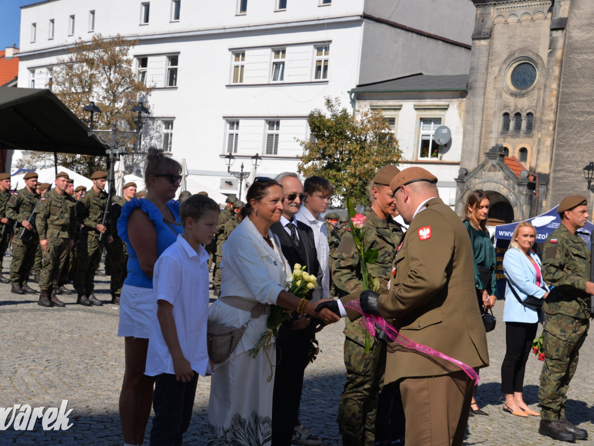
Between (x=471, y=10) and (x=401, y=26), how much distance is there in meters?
7.59

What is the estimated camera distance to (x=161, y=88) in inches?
1665

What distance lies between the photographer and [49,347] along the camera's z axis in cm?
822

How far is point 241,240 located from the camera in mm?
4432

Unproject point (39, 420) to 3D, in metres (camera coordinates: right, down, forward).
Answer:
(-2.10, 1.61, 5.57)

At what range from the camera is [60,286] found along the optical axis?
13487mm

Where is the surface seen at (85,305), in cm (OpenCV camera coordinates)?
(-373, 145, 1206)

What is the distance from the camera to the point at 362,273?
4.54 metres

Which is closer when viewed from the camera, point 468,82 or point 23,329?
point 23,329

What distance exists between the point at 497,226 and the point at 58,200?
41.4 feet

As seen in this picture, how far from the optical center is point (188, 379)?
408 centimetres

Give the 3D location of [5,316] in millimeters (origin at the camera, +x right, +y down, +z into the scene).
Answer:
(-4390, 1405, 10298)

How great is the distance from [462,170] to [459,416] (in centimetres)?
2675

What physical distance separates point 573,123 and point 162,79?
24498mm

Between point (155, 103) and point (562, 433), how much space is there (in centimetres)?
3930

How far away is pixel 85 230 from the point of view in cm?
1255

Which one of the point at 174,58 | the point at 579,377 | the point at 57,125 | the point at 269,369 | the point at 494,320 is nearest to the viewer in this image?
the point at 269,369

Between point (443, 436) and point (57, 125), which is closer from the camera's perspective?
point (443, 436)

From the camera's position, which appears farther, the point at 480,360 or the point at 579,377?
the point at 579,377

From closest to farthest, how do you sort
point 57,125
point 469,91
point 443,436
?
point 443,436, point 57,125, point 469,91

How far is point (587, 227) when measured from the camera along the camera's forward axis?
58.9 ft

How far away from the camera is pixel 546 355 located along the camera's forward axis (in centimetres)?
669

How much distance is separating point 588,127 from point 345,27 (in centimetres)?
1309
